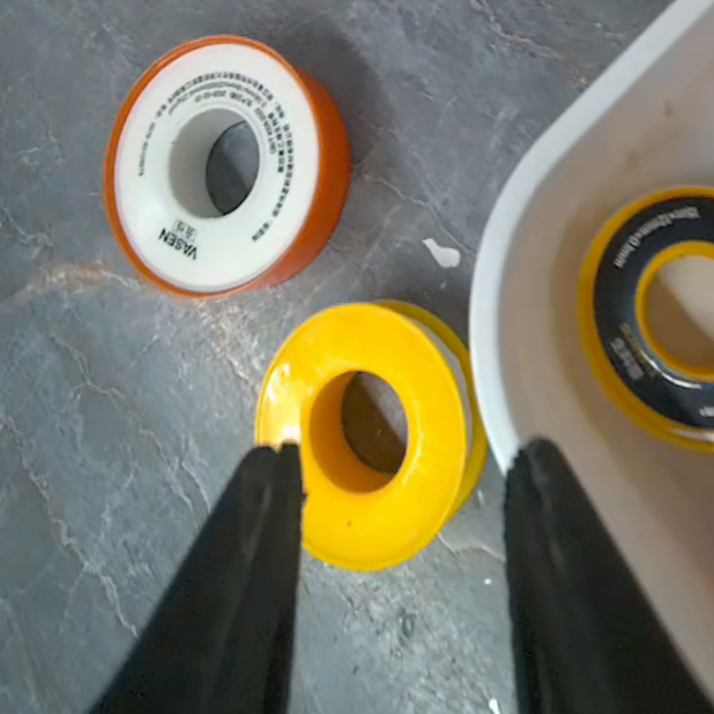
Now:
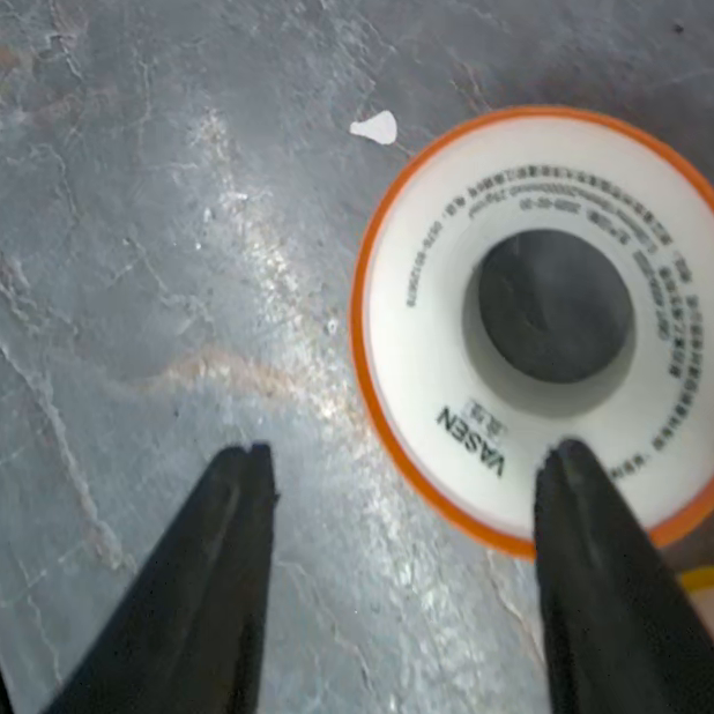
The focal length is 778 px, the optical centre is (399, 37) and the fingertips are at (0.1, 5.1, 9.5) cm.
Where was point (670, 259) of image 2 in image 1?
[273, 107]
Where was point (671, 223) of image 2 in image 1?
[272, 87]
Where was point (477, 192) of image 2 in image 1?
[172, 99]
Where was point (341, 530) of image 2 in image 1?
[139, 357]
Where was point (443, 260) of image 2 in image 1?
[157, 144]
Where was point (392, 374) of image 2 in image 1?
[132, 218]
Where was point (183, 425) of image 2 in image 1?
[38, 319]
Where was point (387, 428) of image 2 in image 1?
[131, 249]
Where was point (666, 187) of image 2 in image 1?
[267, 68]
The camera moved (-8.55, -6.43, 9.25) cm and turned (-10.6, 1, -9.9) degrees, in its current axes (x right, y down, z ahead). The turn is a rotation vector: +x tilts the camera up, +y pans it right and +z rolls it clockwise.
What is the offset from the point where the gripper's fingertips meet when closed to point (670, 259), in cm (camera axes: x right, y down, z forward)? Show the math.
Same point in image 1: (273, 107)
Lens distortion: small
Corrected for the turn = (273, 107) rotated by (10.6, -1, 9.9) degrees = (261, -61)
Shift in x = 261 − 670 = -409 px
Pixels from centre = 261 − 399 = -138 px
Depth = (focal length × move right − pixels from centre × move ahead) ÷ shift = (778 × (-8.55) − (-138) × 9.25) ÷ (-409) = (-6651.9 − (-1276.5)) ÷ (-409) = -5375.4 ÷ (-409) = 13.1 cm
Right of the camera ≈ 4.6 cm
Down from the camera ≈ 3.5 cm
From the fingertips = (right, down, depth) − fingertips = (4.6, 3.5, 13.1) − (0.1, 5.1, 9.5) = (4.5, -1.6, 3.6) cm
Would the fingertips close on that exact spot? no
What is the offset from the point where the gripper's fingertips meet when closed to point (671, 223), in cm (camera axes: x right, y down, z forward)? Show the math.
Same point in image 1: (272, 87)
Lens distortion: small
Corrected for the turn = (272, 87) rotated by (10.6, -1, 9.9) degrees = (263, -81)
Shift in x = 263 − 671 = -408 px
Pixels from centre = 263 − 399 = -136 px
Depth = (focal length × move right − pixels from centre × move ahead) ÷ shift = (778 × (-8.55) − (-136) × 9.25) ÷ (-408) = (-6651.9 − (-1258)) ÷ (-408) = -5393.9 ÷ (-408) = 13.2 cm
Right of the camera ≈ 4.6 cm
Down from the camera ≈ 2.9 cm
From the fingertips = (right, down, depth) − fingertips = (4.6, 2.9, 13.2) − (0.1, 5.1, 9.5) = (4.5, -2.2, 3.7) cm
Would the fingertips close on that exact spot? no
